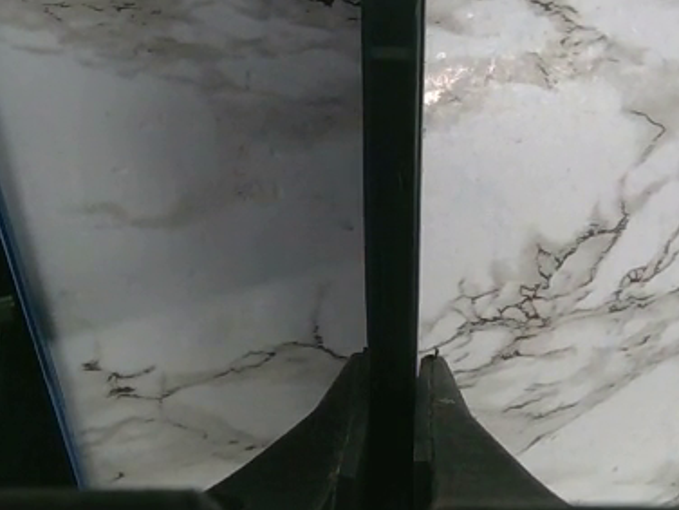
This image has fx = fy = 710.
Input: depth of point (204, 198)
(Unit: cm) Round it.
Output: Approximately 16cm.
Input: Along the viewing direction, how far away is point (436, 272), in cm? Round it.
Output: Approximately 19cm.
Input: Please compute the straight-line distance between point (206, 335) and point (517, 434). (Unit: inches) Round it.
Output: Approximately 4in.
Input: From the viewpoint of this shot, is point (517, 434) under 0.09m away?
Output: No.
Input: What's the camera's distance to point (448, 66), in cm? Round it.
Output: Approximately 16cm.
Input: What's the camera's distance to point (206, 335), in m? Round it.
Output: Approximately 0.17m.
